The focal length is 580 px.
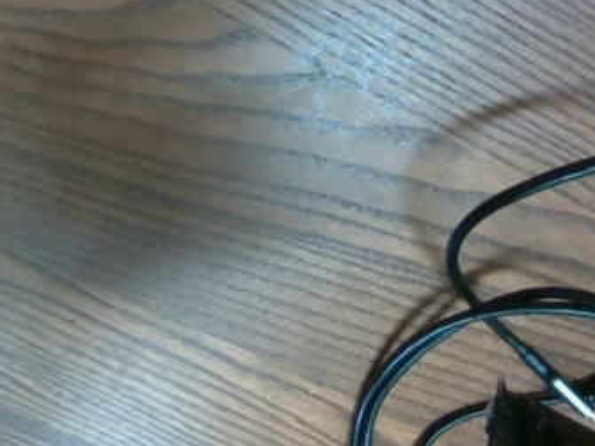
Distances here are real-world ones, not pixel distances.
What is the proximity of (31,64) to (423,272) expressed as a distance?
179 mm

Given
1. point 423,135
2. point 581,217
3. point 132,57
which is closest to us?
point 132,57

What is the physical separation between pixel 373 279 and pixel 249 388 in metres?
0.073

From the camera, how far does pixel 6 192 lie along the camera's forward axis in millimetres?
215

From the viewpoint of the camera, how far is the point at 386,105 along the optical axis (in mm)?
230

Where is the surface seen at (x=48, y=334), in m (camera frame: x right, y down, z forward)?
(-0.106, 0.048, 0.236)

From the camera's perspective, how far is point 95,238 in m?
0.226

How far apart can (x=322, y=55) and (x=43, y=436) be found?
0.671ft

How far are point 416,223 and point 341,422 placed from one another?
3.87 inches

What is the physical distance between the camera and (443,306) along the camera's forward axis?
0.854 feet

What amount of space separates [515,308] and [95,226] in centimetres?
18.2

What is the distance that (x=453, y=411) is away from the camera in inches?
10.94

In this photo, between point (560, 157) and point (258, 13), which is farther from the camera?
point (560, 157)

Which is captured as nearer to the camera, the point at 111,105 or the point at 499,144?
the point at 111,105

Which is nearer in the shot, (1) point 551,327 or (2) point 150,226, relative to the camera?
(2) point 150,226

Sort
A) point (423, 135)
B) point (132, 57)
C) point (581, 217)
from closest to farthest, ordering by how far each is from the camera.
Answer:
point (132, 57)
point (423, 135)
point (581, 217)

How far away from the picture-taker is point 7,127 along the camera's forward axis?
208 millimetres

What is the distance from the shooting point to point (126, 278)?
0.234 m

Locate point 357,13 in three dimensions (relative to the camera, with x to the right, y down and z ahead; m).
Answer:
(0.022, -0.078, 0.218)

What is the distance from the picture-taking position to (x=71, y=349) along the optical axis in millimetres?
239

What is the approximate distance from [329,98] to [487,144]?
6.7 centimetres

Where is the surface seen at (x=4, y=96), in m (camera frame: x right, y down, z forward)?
(-0.111, -0.048, 0.205)

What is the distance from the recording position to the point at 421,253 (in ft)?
0.824
